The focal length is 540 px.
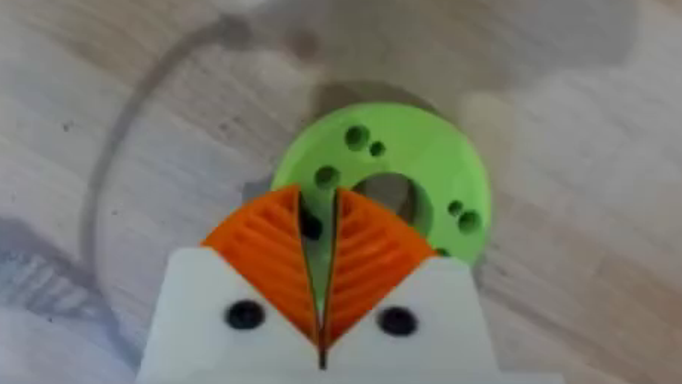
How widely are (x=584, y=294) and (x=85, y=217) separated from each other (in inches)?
8.92

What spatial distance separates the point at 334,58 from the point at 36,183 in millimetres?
139

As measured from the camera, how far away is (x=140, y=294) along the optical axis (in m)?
0.242

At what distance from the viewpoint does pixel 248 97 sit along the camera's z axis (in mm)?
224

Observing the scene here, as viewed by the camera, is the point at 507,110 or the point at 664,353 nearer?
the point at 507,110

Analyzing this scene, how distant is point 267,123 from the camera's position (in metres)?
0.227

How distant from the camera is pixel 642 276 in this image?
0.254 m

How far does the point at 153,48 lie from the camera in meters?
0.216

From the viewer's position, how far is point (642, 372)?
10.50 inches

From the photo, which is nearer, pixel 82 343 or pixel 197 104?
pixel 197 104

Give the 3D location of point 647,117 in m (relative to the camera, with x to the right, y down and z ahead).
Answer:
(0.128, -0.031, 0.236)

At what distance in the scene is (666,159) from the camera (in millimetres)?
241

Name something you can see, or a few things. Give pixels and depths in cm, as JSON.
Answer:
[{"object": "bright green disc", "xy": [421, 154], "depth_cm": 20.1}]

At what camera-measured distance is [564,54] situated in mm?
227

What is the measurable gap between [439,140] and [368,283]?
0.226ft

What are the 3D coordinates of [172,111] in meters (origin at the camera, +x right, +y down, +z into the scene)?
(-0.071, -0.034, 0.223)
